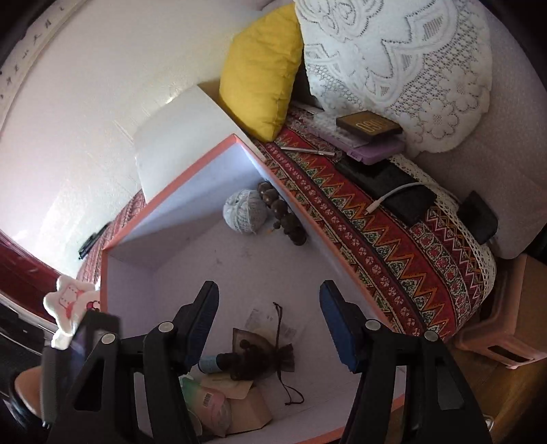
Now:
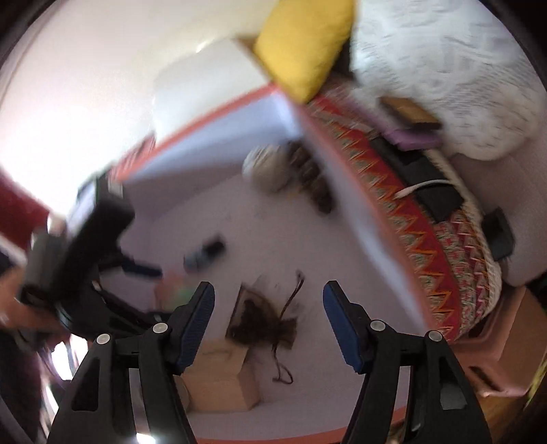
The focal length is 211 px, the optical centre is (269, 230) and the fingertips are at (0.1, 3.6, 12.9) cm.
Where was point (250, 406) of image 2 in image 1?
[263, 424]
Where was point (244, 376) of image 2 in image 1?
[254, 398]
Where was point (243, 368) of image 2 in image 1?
[251, 390]
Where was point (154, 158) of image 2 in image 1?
[145, 214]
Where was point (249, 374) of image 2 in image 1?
[258, 396]
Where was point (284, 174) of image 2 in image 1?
[259, 213]
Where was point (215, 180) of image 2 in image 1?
[200, 230]
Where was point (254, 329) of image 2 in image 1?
[255, 367]
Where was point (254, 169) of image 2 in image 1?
[233, 213]
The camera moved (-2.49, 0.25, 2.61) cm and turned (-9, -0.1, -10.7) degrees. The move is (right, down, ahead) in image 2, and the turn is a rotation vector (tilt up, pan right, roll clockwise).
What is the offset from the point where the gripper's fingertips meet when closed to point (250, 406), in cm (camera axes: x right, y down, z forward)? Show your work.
Match in image 1: (263, 424)
Lens distortion: too large to triangulate
Depth ≈ 15.7 cm
Right of the camera ≈ -1.9 cm
Down from the camera ≈ 18.0 cm
From the fingertips = (right, down, depth) - fingertips = (-1.9, 18.0, 15.7) - (0.1, 3.6, 12.9) = (-2.0, 14.4, 2.8) cm
Would closing now pinch that exact spot? no
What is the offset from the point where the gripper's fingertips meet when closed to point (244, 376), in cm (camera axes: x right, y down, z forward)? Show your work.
Match in image 1: (254, 398)
Lens distortion: too large to triangulate
Depth ≈ 17.4 cm
Right of the camera ≈ -2.5 cm
Down from the camera ≈ 14.8 cm
From the fingertips = (right, down, depth) - fingertips = (-2.5, 14.8, 17.4) - (0.1, 3.6, 12.9) = (-2.6, 11.2, 4.5) cm
Would closing now pinch that exact spot? no
